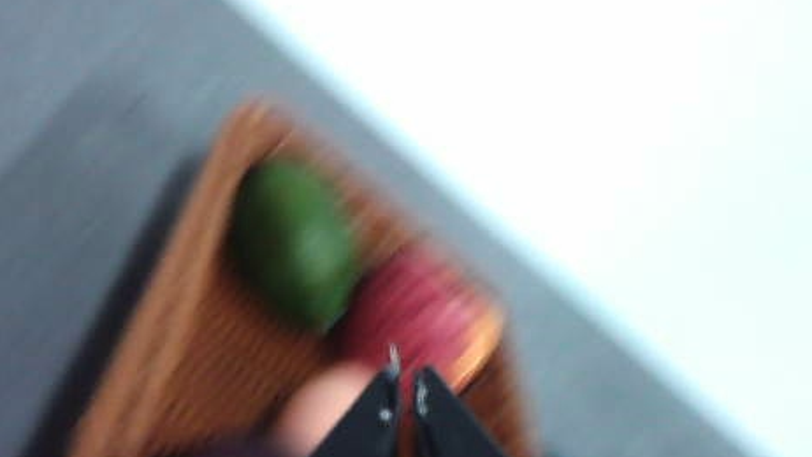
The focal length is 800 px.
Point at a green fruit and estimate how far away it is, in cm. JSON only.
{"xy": [290, 232], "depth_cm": 36.0}
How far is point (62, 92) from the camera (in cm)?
39.5
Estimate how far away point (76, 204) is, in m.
0.344
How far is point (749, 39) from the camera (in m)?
0.726
